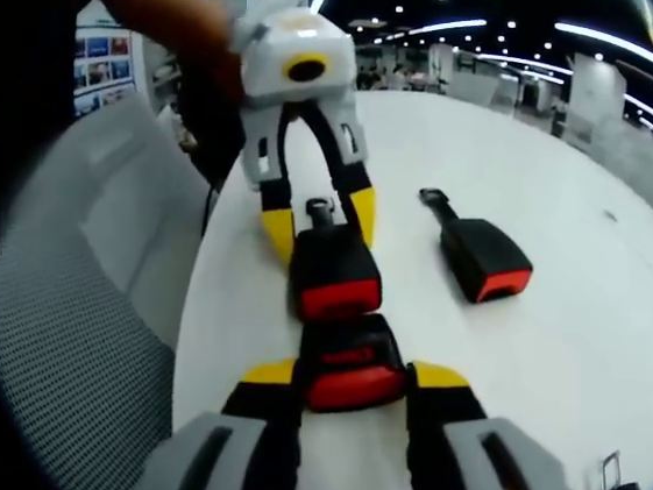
Prompt: What's nearer the camera in this picture, the surface at (205, 238) or the surface at (300, 59)?
Response: The surface at (300, 59).

Prompt: camera to the surface at (306, 130) distance pls
Answer in inches.
Response: 20.9 in.

Prompt: The surface at (420, 281) or the surface at (193, 198): which one is farther away from the camera?
Response: The surface at (193, 198).

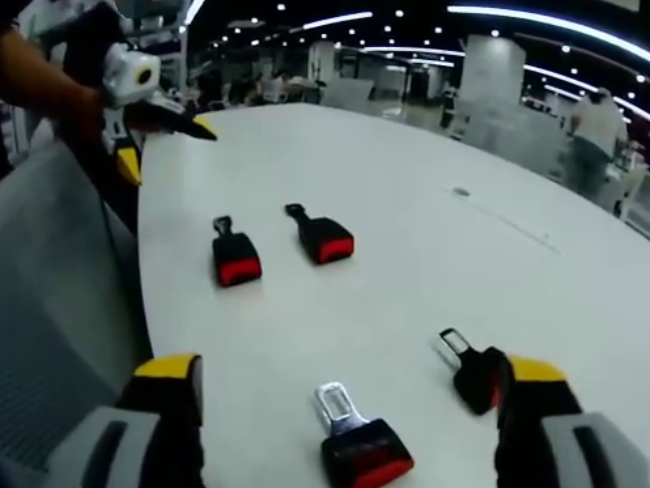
Prompt: What's nearer the camera in this picture, the surface at (424, 81) or the surface at (182, 365)?
Response: The surface at (182, 365).

Prompt: camera to the surface at (389, 459) distance pls
Answer in inches.
Response: 5.0 in.

Prompt: The surface at (181, 346) or the surface at (271, 60): which one is farther away from the camera?
Response: The surface at (271, 60).

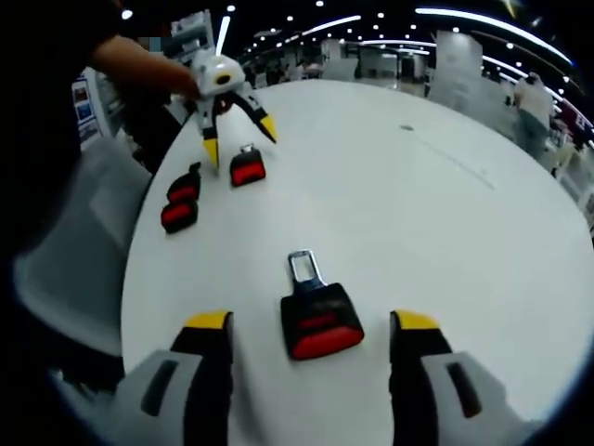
Prompt: What's nearer the camera in this picture, the surface at (255, 390) or the surface at (232, 288)?
Response: The surface at (255, 390).

Prompt: camera to the surface at (240, 272) distance pls
Answer in inches.
Response: 6.8 in.

Prompt: The surface at (453, 294) or the surface at (184, 219): which one is farther away from the camera?
Response: The surface at (184, 219).

